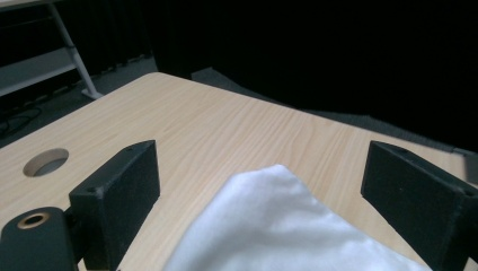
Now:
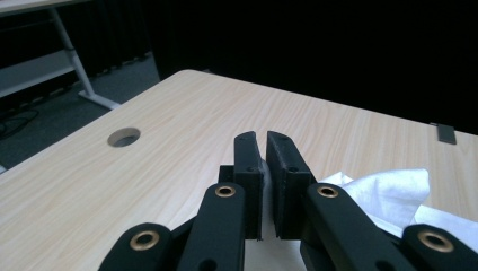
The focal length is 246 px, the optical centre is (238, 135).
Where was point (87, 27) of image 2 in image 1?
[90, 24]
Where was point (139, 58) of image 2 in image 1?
[145, 55]
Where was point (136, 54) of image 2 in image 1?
[142, 51]
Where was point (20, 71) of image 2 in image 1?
[19, 70]
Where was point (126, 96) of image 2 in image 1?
hidden
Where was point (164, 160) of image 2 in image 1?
hidden
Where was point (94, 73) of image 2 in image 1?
[98, 71]
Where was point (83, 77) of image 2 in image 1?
[85, 75]
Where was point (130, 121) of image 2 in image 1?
[63, 139]
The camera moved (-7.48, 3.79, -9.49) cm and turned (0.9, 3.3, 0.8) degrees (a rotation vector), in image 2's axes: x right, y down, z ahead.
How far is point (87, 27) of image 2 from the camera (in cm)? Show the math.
Same point in image 1: (90, 24)
Lens distortion: small
With the camera's turn undone = (90, 24) rotated by (-0.9, -3.3, -0.8) degrees = (70, 27)
Parallax in x = 70 − 87 = -17 px
Pixels from centre = 70 − 238 = -168 px
Depth = (focal length × move right − pixels from centre × move ahead) / parallax = (246 × (-7.48) − (-168) × (-9.49)) / (-17) = (-1840.08 − 1594.32) / (-17) = -3434.4 / (-17) = 202.0 cm
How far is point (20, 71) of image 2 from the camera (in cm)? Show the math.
Same point in image 1: (19, 70)
Lens distortion: small
With the camera's turn undone = (19, 70) rotated by (-0.9, -3.3, -0.8) degrees = (-8, 74)
Parallax in x = -8 − 20 = -28 px
Pixels from centre = -8 − 238 = -246 px
Depth = (focal length × move right − pixels from centre × move ahead) / parallax = (246 × (-7.48) − (-246) × (-9.49)) / (-28) = (-1840.08 − 2334.54) / (-28) = -4174.62 / (-28) = 149.1 cm
